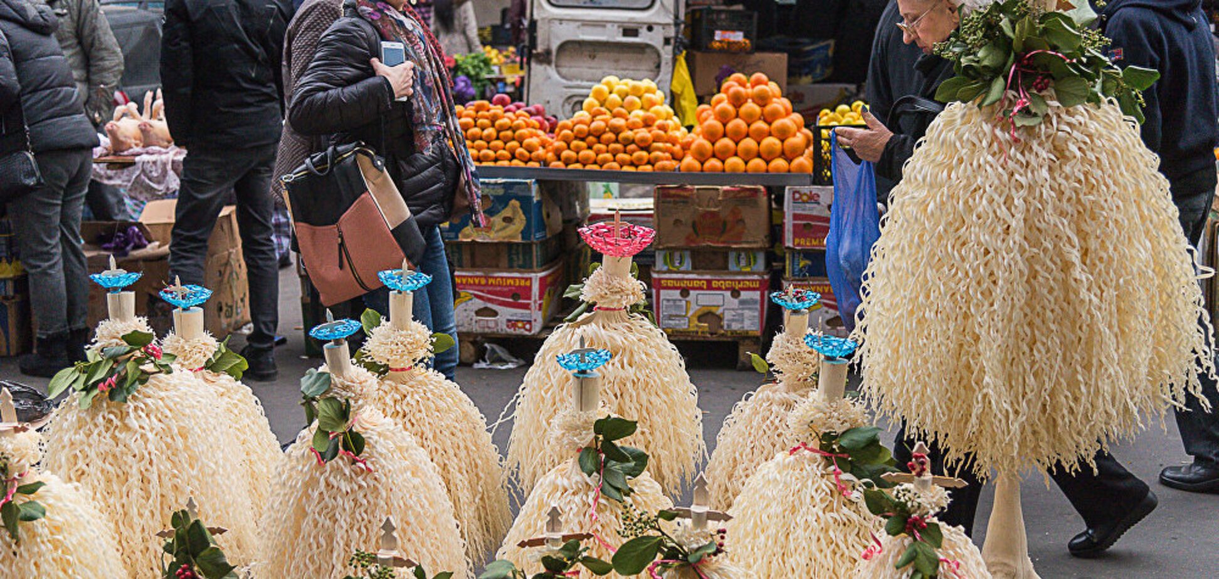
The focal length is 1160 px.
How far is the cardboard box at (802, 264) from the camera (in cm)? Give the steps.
Edge pixels: (784, 263), (825, 263)
Real size ≈ 18.1 cm
Size in pixels = 825 - 784 = 41 px
Distance from the camera = focal length × real size / size in pixels = 1160 × 18.1 / 41 = 512.1 cm
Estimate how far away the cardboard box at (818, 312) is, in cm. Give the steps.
Edge pixels: (783, 280), (846, 335)
Real size ≈ 37.6 cm
Size in pixels = √((846 - 783)² + (335 - 280)²) = 84 px
Distance from the camera = focal length × real size / size in pixels = 1160 × 37.6 / 84 = 519.2 cm
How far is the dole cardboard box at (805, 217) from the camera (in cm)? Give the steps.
Edge pixels: (808, 185), (808, 249)
Real size ≈ 27.8 cm
Size in pixels = 249 - 185 = 64 px
Distance from the camera = focal length × real size / size in pixels = 1160 × 27.8 / 64 = 503.9 cm
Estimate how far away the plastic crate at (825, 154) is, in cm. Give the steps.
Edge pixels: (831, 125), (831, 185)
Real size ≈ 21.4 cm
Size in pixels = 185 - 125 = 60 px
Distance from the camera = focal length × real size / size in pixels = 1160 × 21.4 / 60 = 413.7 cm
